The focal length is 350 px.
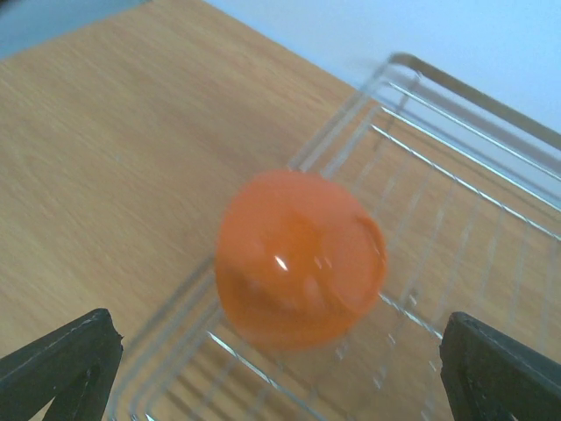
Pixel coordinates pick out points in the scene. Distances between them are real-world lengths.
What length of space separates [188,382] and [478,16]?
44.0 centimetres

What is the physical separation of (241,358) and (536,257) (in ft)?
1.134

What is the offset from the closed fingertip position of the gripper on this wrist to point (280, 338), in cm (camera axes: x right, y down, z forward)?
(0.1, 3.7, 9.0)

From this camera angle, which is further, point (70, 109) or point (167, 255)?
point (70, 109)

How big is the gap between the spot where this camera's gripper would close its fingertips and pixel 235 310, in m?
0.097

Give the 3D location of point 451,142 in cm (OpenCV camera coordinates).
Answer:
(23.3, -8.8, 45.8)

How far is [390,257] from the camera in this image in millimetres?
346

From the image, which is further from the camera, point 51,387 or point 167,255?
point 167,255

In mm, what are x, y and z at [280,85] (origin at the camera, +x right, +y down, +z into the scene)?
(3, -164, 462)

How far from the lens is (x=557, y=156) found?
0.398m

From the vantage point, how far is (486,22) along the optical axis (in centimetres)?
35.4

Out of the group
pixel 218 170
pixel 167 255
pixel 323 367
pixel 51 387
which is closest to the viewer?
pixel 51 387

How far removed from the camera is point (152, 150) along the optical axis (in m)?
0.362

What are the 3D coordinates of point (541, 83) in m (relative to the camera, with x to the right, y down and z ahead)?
(0.280, -0.132, 0.362)

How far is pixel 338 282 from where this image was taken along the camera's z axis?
0.175 meters

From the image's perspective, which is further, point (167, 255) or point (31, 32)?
point (31, 32)

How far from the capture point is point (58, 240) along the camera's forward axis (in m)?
0.290

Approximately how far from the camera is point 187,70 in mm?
443

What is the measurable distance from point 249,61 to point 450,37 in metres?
0.251

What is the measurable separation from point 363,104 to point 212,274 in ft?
1.043

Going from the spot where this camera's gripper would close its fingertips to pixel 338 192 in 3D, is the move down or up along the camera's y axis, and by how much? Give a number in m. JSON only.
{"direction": "up", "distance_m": 0.043}

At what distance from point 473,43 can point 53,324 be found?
481 mm

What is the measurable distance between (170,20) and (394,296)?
0.476 metres

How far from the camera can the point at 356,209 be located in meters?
0.200

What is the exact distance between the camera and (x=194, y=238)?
0.316 meters

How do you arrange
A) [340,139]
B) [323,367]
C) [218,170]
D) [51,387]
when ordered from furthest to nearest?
[340,139] → [218,170] → [323,367] → [51,387]

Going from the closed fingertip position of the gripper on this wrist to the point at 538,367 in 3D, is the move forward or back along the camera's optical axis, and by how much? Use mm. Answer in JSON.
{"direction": "back", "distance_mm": 33}
